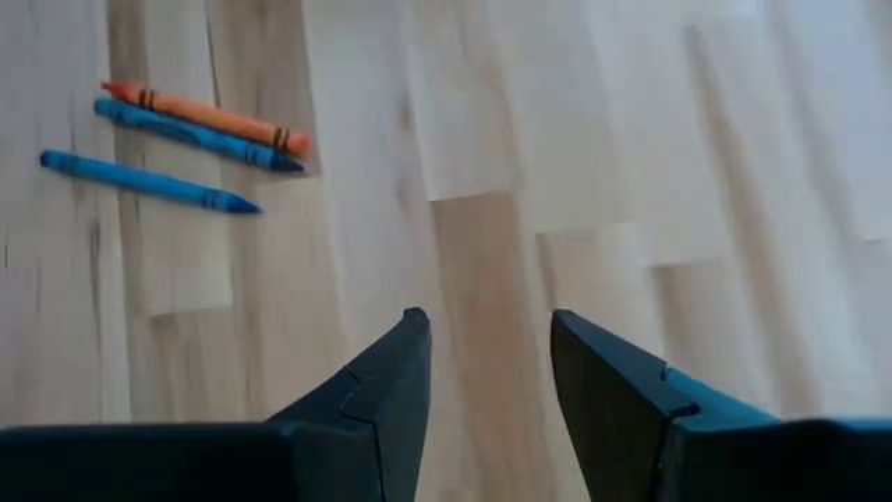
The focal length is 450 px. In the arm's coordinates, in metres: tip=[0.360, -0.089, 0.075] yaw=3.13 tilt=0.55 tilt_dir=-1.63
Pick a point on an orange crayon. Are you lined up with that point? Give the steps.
Orange crayon: at (255, 130)
Spot straight below the gripper: (474, 332)
Gap right in the picture: about -0.094 m
Gap up in the picture: about 0.085 m
Picture right, in the arm's axes = (cos(yaw), sin(yaw)) = (cos(3.13), sin(3.13)) = (-1.000, 0.012)
Picture up, in the arm's axes = (-sin(yaw), cos(yaw)) = (-0.012, -1.000)
Move = gap right * picture right + gap up * picture up = -0.094 * (-1.000, 0.012) + 0.085 * (-0.012, -1.000) = (0.093, -0.086) m
Goal = tip + move = (0.360, -0.089) + (0.093, -0.086) = (0.453, -0.175) m
Length of the move = sqrt(0.093^2 + (-0.086)^2) = 0.127 m
Lined up (within 0.02 m)? 0.127 >= 0.02, so no
